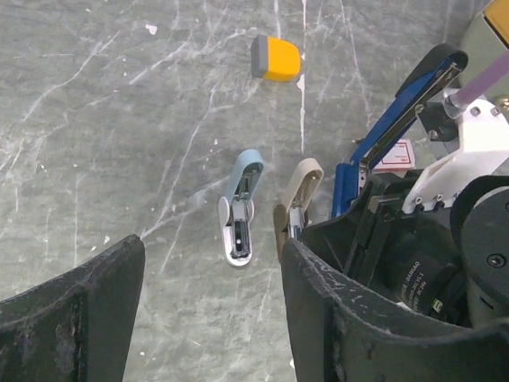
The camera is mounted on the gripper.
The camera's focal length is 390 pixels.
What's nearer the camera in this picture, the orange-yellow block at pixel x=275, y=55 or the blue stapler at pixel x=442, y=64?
blue stapler
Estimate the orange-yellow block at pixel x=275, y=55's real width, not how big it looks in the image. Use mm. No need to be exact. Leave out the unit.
56
